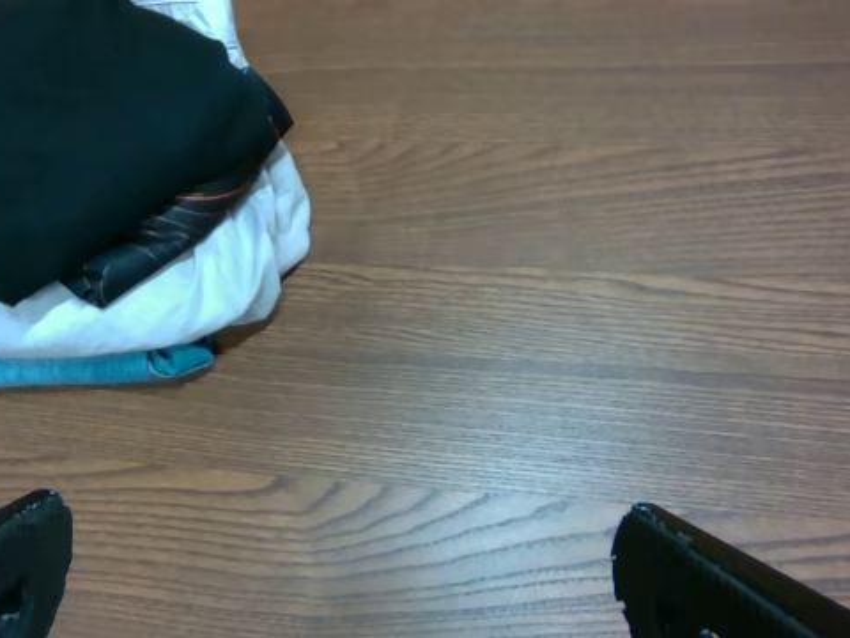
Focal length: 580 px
In the gripper frame, how far must I translate up or down so I'm aligned with the dark fabric at pixel 55,112 in inches?
up 1.3 inches
If you want to line up with the dark fabric at pixel 55,112, is it a left or a right move?
left
how much further does the gripper need to advance to be level with the dark fabric at pixel 55,112
In inches, please.
approximately 11.7 inches
